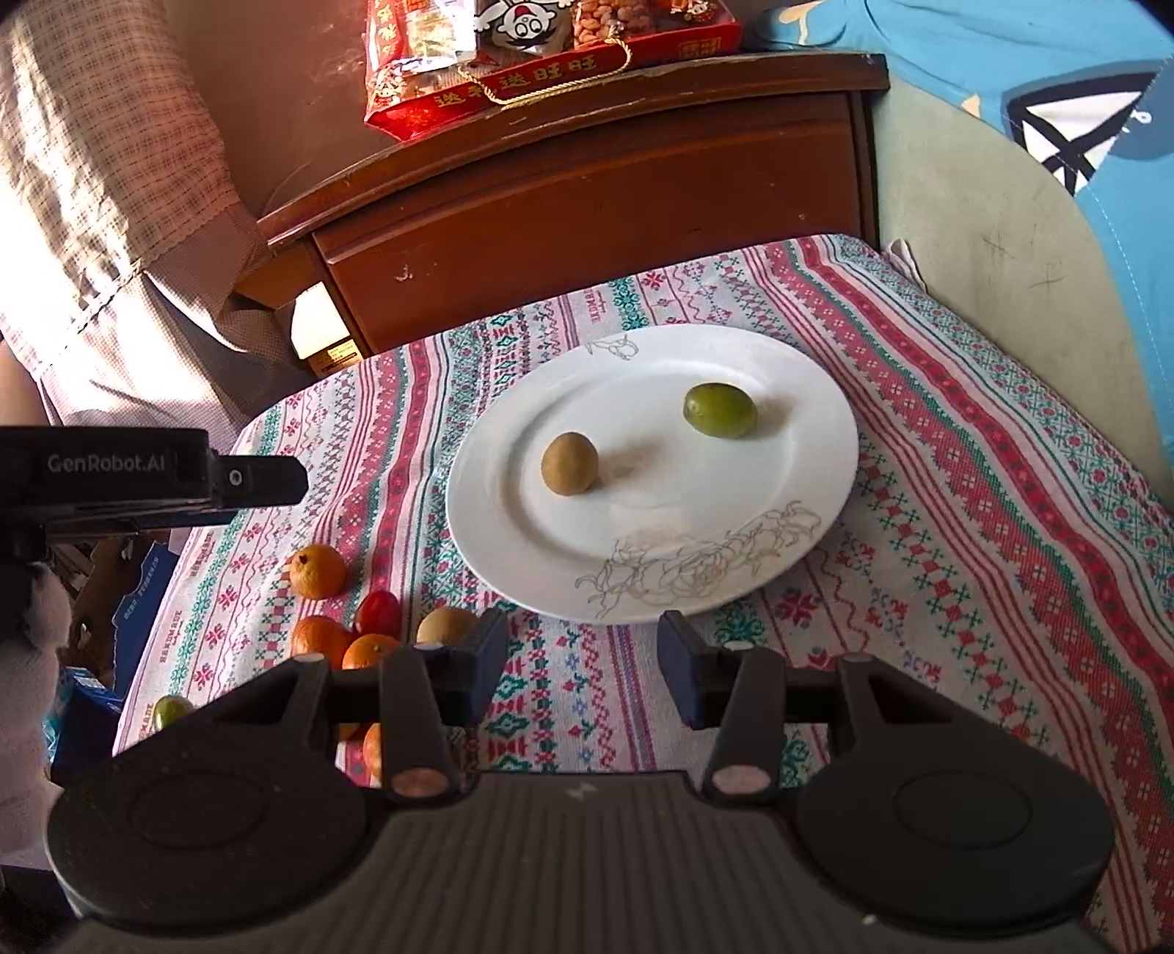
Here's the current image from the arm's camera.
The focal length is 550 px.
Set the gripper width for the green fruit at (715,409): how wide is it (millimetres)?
roughly 26 mm
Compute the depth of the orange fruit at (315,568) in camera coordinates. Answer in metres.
roughly 0.256 m
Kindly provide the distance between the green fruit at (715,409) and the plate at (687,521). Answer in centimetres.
roughly 5.8 cm
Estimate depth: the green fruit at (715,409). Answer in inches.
roughly 9.9 in
